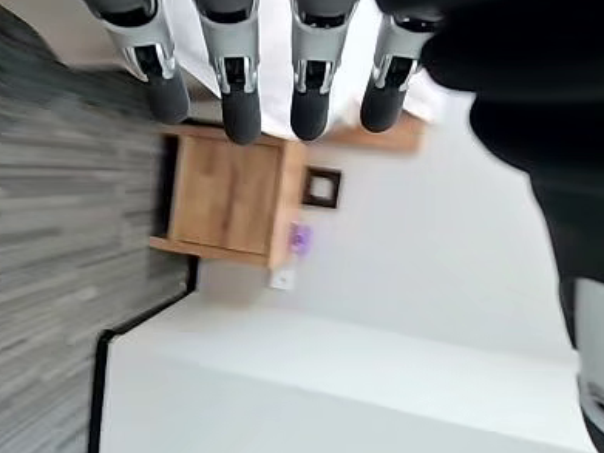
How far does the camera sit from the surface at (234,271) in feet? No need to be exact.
6
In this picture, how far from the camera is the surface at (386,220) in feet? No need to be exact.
5
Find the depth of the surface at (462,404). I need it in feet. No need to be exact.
4
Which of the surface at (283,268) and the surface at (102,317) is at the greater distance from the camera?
surface at (283,268)
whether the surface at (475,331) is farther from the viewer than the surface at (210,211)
Yes
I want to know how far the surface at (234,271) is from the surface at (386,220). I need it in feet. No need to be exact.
2
